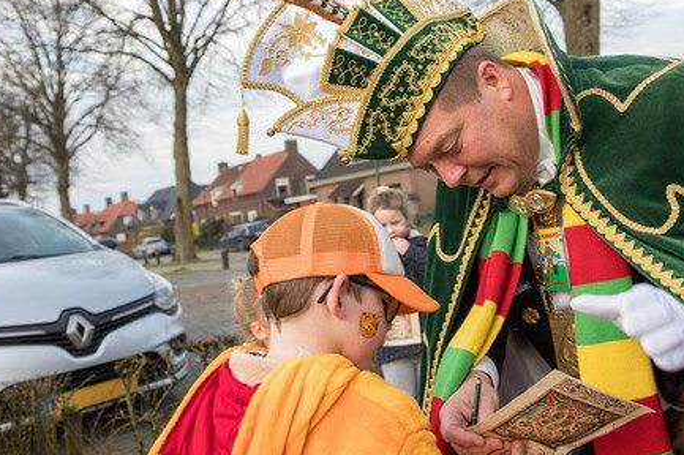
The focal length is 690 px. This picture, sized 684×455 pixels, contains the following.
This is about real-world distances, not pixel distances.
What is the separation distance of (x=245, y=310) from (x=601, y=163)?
47.1 inches

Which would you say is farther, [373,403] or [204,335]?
[204,335]

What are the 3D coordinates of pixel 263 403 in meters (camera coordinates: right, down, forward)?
(-0.16, 0.36, 1.43)

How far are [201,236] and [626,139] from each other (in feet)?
174

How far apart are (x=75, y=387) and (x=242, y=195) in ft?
196

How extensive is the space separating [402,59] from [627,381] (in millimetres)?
1105

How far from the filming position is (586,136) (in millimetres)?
1981

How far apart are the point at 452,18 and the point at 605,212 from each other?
779 millimetres

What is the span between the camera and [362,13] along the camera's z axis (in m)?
2.08

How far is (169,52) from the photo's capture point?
20.5 meters

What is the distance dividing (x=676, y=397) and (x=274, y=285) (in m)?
1.16

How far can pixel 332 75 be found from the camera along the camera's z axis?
2144mm

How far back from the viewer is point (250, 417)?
1.44m

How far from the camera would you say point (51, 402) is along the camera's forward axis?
3490mm

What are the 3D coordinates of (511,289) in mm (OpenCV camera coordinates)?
(543, 200, 2189)

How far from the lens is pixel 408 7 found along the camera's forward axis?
2174 mm

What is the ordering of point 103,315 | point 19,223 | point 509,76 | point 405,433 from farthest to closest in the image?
point 19,223 → point 103,315 → point 509,76 → point 405,433

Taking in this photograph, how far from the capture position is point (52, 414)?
344cm

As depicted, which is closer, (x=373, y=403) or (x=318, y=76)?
(x=373, y=403)

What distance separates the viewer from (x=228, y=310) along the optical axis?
11018mm

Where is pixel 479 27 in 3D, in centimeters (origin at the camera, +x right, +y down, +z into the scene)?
(44, -64, 219)

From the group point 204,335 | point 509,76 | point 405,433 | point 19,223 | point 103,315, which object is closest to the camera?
point 405,433

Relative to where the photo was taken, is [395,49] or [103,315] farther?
[103,315]
